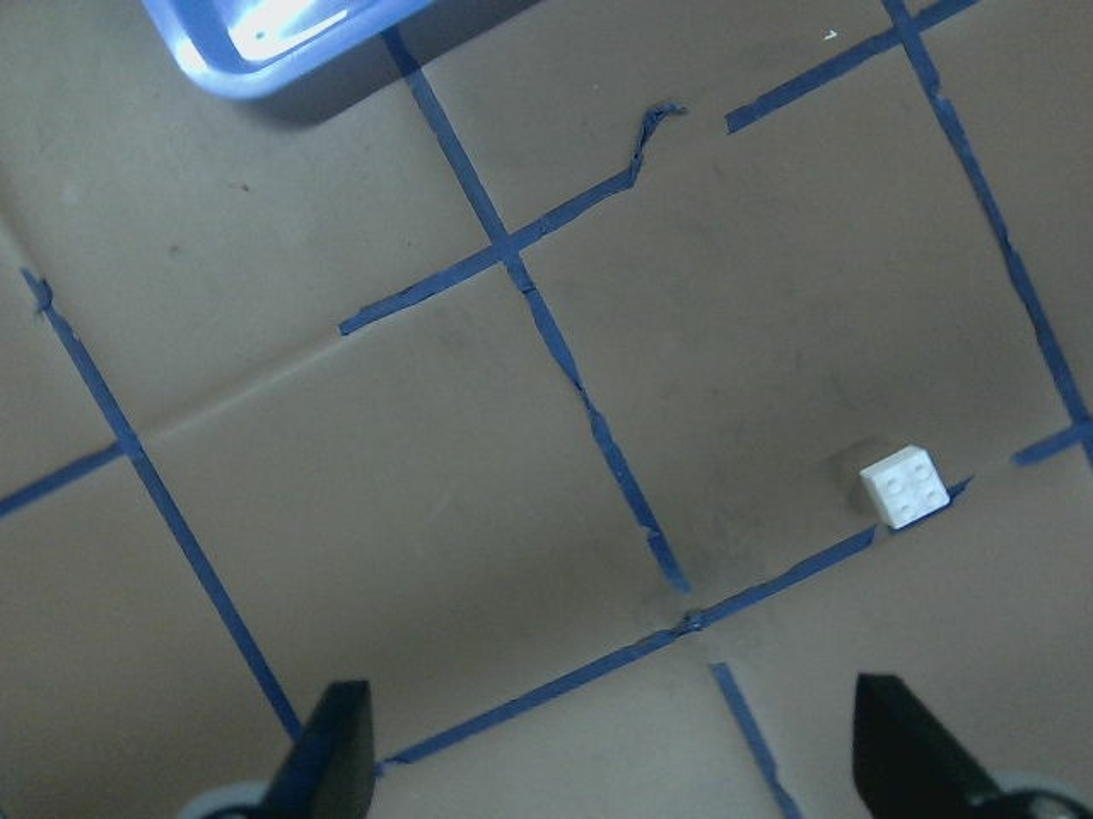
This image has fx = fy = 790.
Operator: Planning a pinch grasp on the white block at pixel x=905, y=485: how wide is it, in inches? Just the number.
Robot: 1.4
